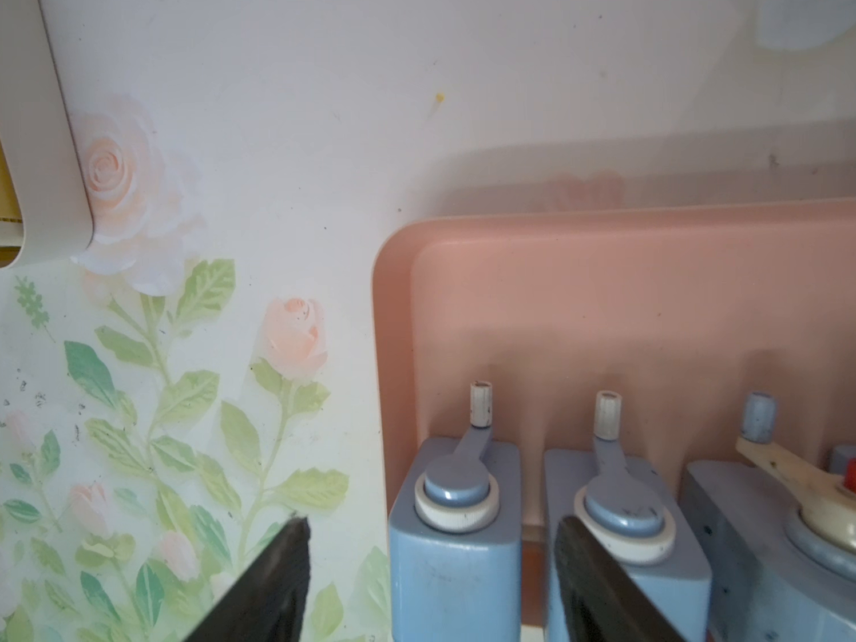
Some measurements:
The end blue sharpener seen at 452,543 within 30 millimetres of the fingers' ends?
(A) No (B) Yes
A
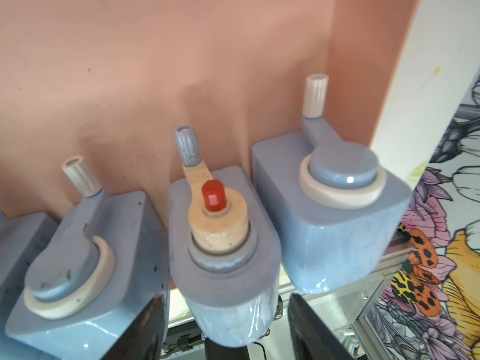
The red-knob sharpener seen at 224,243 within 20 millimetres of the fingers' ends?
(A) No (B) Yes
A
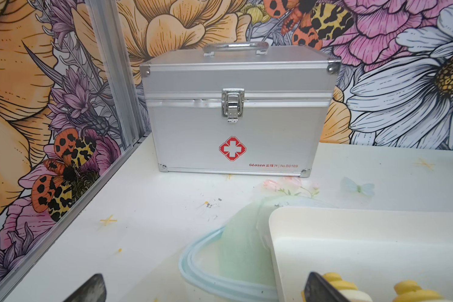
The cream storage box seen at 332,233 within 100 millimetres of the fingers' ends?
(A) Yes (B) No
B
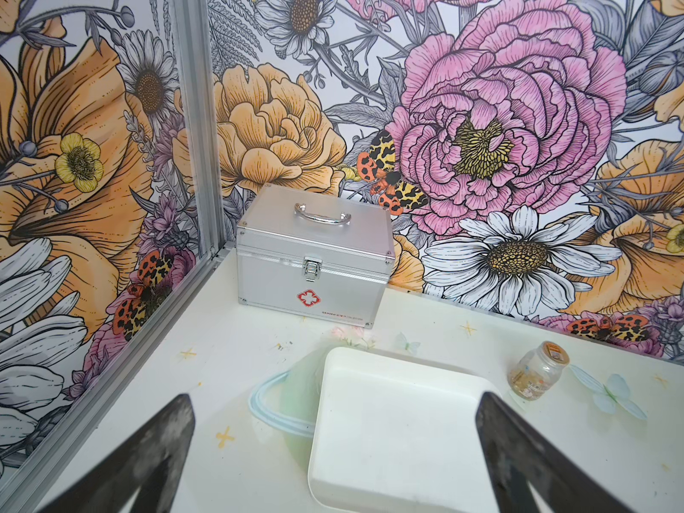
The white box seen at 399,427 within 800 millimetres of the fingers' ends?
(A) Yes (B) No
A
